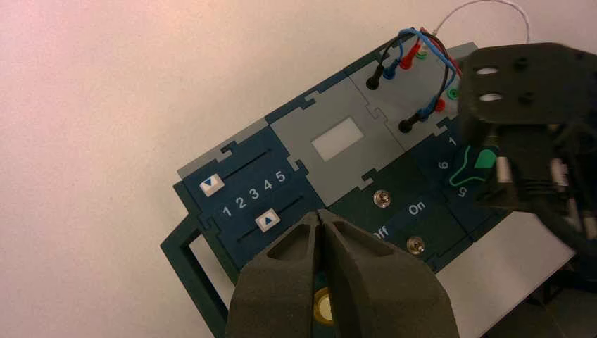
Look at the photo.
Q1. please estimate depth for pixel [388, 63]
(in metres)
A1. 0.32 m, roughly.

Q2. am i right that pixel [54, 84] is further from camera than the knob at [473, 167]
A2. yes

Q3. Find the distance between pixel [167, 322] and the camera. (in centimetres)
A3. Roughly 34 cm.

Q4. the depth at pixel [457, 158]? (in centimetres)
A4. It's roughly 30 cm from the lens.

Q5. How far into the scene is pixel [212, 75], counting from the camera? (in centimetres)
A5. Pixel [212, 75] sits about 40 cm away.

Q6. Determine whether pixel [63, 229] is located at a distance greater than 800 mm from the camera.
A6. no

